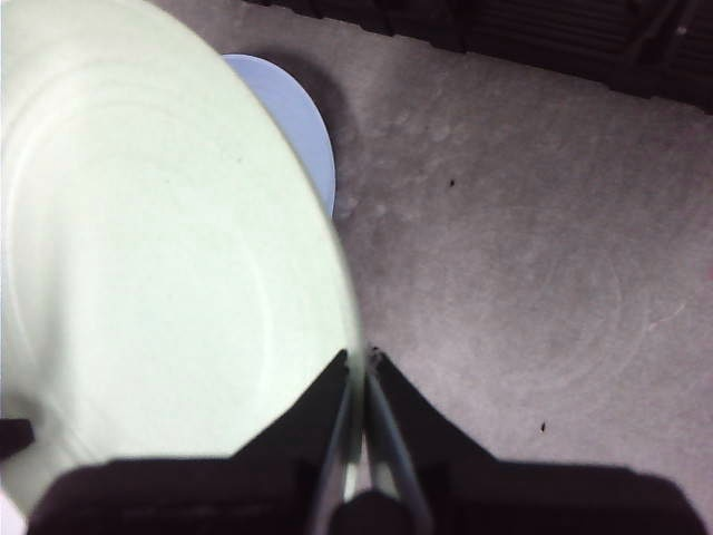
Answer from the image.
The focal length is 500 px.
How much further from the camera does the spot at pixel [353, 27] appear to be than the spot at pixel [85, 367]? Use a full sentence. -> The difference in camera distance, the spot at pixel [353, 27] minus the spot at pixel [85, 367], is 171 millimetres.
Who is nearer to the camera, the spot at pixel [627, 247] or the spot at pixel [408, 105]? Use a full sentence. -> Measured from the camera, the closer of the spot at pixel [627, 247] and the spot at pixel [408, 105] is the spot at pixel [627, 247].
Measure the spot at pixel [135, 421] to the spot at pixel [397, 406], straight line. Use a full sentence. -> From the spot at pixel [135, 421] to the spot at pixel [397, 406] it is 129 millimetres.
How much greater is the camera distance to the spot at pixel [135, 421] than to the spot at pixel [397, 406]? Use a full sentence. -> The camera's distance to the spot at pixel [135, 421] is greater than its distance to the spot at pixel [397, 406] by 87 millimetres.
How far from the camera would you say the spot at pixel [595, 205] is? Use a full sentence. -> The camera sees the spot at pixel [595, 205] at a depth of 299 millimetres.
Estimate the real-world distance between the spot at pixel [595, 205] and the spot at pixel [627, 247]. Use a full sentence. -> The vector from the spot at pixel [595, 205] to the spot at pixel [627, 247] has a length of 31 millimetres.
